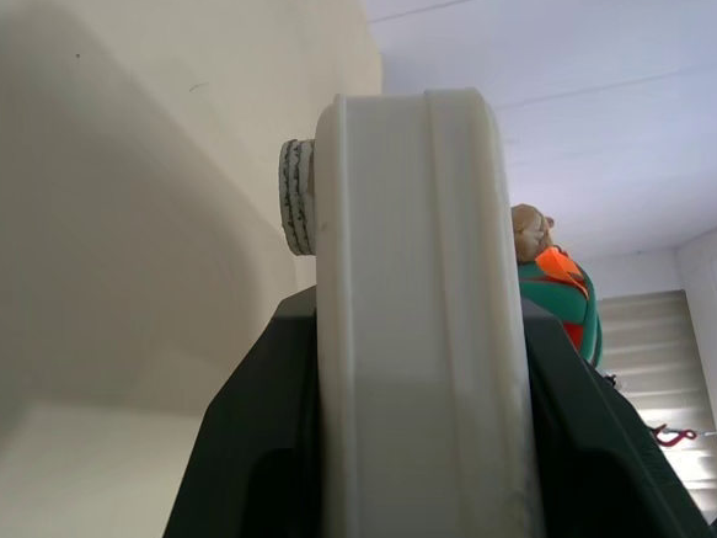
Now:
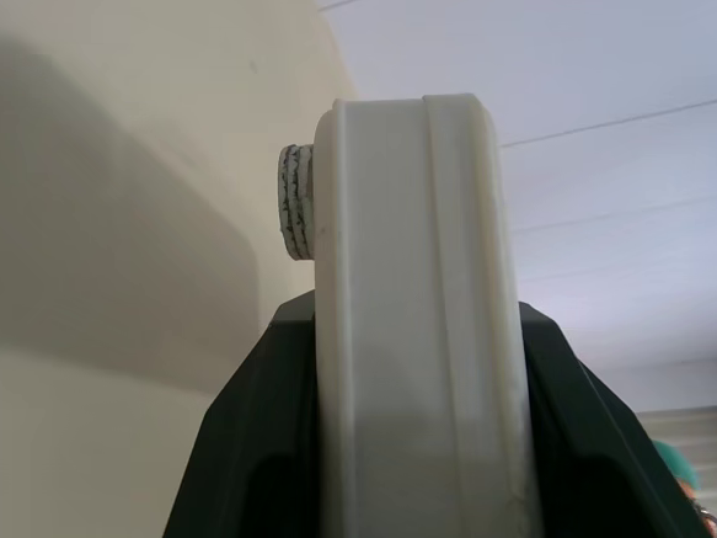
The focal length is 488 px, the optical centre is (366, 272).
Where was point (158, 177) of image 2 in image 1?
[24, 56]
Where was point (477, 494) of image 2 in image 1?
moved
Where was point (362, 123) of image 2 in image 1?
moved
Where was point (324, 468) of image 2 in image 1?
on the gripper
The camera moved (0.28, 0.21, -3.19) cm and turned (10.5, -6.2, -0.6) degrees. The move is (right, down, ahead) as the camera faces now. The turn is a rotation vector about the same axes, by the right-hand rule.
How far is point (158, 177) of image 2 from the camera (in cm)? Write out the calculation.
In image 1: (24, 56)
Lens distortion: small
Corrected for the turn = (24, 56) rotated by (-10.5, 6.2, 0.6) degrees = (116, 163)
Shift in x = 116 − 158 = -42 px
Pixels from centre = 116 − 366 = -250 px
Depth = (focal length × move right − pixels from centre × move ahead) ÷ shift = (488 × 0.28 − (-250) × (-3.19)) ÷ (-42) = (136.64 − 797.5) ÷ (-42) = -660.86 ÷ (-42) = 15.7 cm
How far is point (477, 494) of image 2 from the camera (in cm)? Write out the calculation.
In image 1: it moved, so can't triangulate
Depth ≈ 5.8 cm
